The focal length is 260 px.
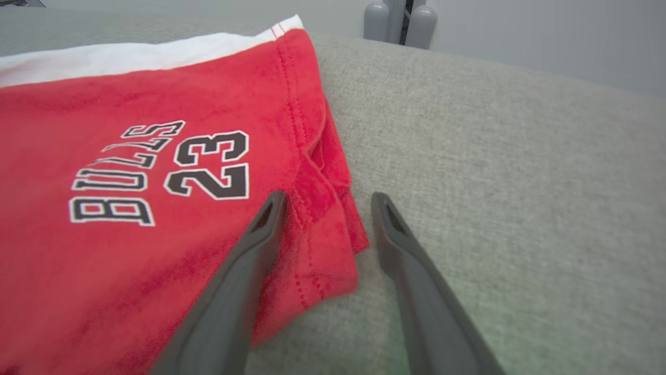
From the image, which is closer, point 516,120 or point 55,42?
point 516,120

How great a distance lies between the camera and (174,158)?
0.123 metres

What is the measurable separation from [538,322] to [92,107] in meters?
0.241

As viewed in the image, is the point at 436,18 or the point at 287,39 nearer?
the point at 287,39

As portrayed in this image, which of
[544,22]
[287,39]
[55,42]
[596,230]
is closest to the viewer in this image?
[596,230]

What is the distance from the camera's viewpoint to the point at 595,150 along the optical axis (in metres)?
0.129

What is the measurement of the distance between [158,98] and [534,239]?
0.204 meters

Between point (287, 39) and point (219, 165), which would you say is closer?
point (219, 165)

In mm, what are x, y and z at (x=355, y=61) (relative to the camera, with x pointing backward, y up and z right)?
(-166, 81, 16)

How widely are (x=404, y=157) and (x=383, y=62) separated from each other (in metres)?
0.077

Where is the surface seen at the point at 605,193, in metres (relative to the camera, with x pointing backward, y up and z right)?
(-0.115, -0.004, 0.131)

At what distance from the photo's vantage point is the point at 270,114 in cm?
13.9

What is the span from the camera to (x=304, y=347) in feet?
0.278

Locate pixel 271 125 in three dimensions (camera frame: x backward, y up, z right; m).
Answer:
(-0.135, 0.031, -0.032)

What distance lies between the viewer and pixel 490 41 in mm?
354

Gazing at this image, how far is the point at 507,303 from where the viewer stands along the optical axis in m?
0.091

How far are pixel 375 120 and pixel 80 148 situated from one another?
15.4cm

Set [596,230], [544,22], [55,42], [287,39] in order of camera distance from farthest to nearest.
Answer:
[544,22] > [55,42] > [287,39] > [596,230]

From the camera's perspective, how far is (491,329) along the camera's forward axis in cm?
8.7

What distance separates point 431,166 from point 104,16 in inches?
12.22

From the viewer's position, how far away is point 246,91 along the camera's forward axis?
0.148 m

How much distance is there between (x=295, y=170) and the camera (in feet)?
0.392

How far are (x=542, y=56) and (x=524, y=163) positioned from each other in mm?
347
